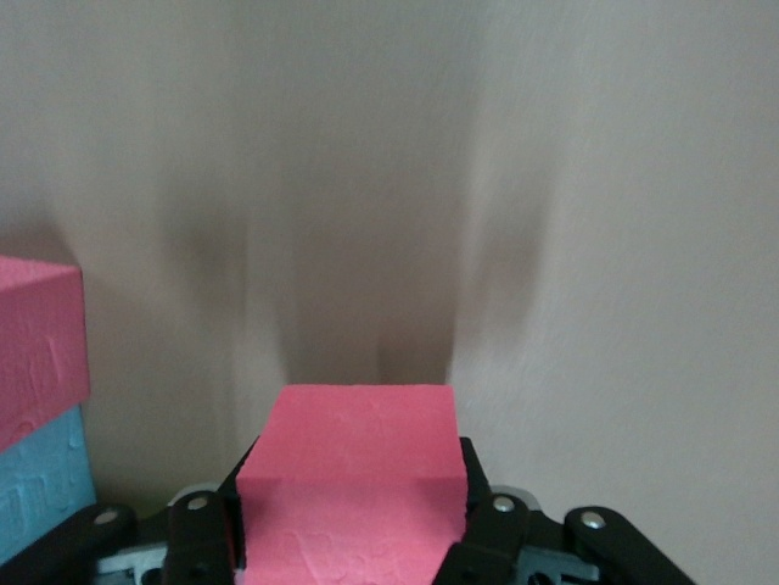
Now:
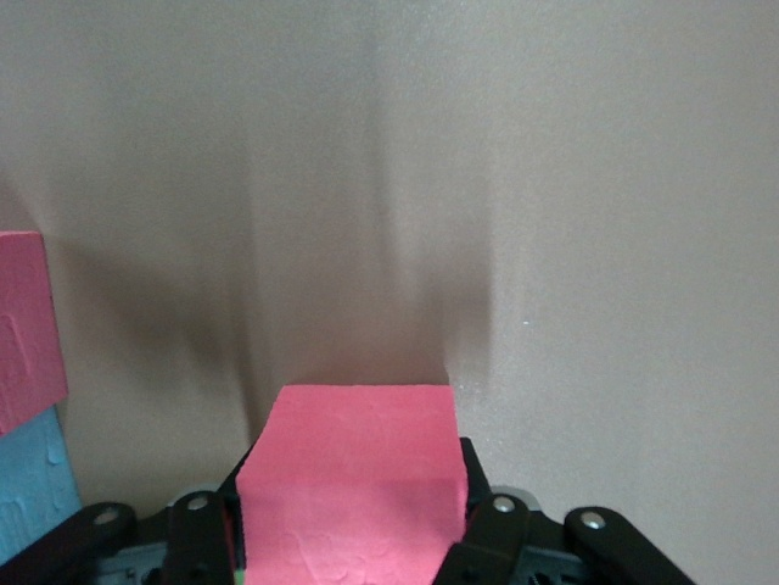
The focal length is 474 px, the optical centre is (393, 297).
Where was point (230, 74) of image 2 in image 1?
[240, 163]
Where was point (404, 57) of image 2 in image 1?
[389, 166]
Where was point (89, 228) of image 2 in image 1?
[117, 270]
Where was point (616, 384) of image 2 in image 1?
[547, 466]
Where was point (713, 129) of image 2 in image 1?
[666, 262]
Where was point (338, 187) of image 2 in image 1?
[321, 266]
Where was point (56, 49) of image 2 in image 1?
[106, 127]
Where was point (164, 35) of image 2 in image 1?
[191, 125]
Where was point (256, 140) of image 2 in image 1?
[256, 219]
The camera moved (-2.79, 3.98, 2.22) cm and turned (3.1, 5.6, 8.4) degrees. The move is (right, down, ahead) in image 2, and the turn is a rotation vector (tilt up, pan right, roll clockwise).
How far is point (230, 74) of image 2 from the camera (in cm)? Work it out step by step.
Same point in image 1: (240, 163)
Lens distortion: small
Corrected for the turn = (240, 163) rotated by (-3.1, -5.6, -8.4) degrees = (173, 213)
Parallax in y = 213 - 74 = 139 px
Pixels from centre = 213 - 297 = -84 px
Depth = (focal length * move down - pixels from centre * move ahead) / parallax = (474 * 3.98 - (-84) * 2.22) / 139 = (1886.52 - (-186.48)) / 139 = 2073 / 139 = 14.9 cm
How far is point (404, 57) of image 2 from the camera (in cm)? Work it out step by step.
Same point in image 1: (389, 166)
Lens distortion: small
Corrected for the turn = (389, 166) rotated by (-3.1, -5.6, -8.4) degrees = (326, 198)
Parallax in y = 198 - 57 = 141 px
Pixels from centre = 198 - 297 = -99 px
Depth = (focal length * move down - pixels from centre * move ahead) / parallax = (474 * 3.98 - (-99) * 2.22) / 141 = (1886.52 - (-219.78)) / 141 = 2106.3 / 141 = 14.9 cm
